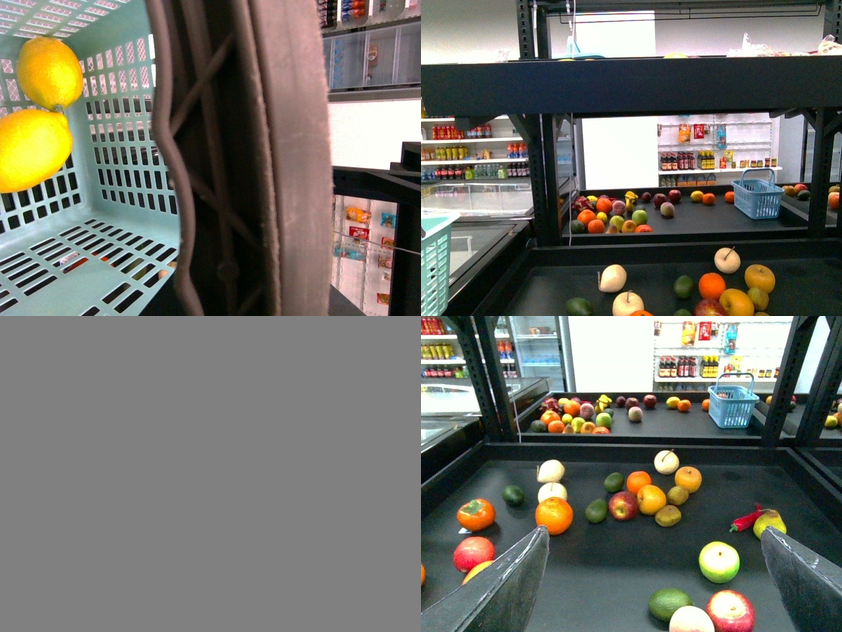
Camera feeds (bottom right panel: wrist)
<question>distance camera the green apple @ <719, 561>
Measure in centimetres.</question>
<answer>53.6 centimetres</answer>
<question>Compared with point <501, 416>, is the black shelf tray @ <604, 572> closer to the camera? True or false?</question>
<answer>true</answer>
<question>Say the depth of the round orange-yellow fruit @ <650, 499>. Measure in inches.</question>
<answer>28.3 inches</answer>
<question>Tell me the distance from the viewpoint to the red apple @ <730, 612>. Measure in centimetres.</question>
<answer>43.7 centimetres</answer>
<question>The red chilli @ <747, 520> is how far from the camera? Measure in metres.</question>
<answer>0.692 metres</answer>
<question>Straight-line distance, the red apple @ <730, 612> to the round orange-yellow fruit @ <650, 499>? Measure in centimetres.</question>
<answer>34.6 centimetres</answer>
